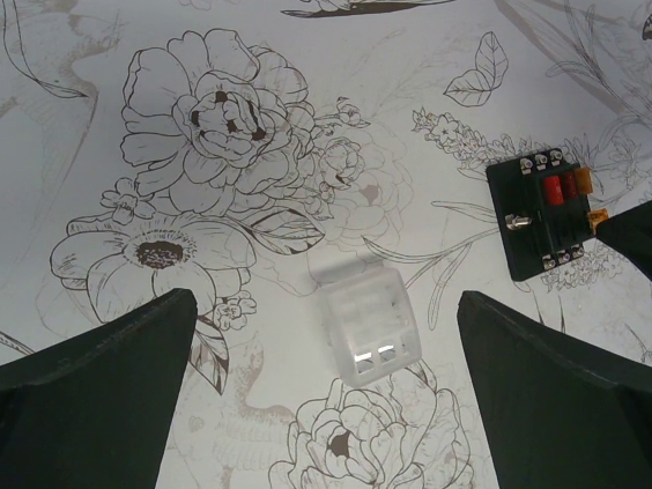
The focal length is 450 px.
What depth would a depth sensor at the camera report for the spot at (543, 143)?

33.5 cm

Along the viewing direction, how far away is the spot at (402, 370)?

28.7 cm

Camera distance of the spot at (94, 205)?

22.7 cm

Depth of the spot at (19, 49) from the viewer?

21.7 cm

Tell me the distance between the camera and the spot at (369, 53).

28.5 cm

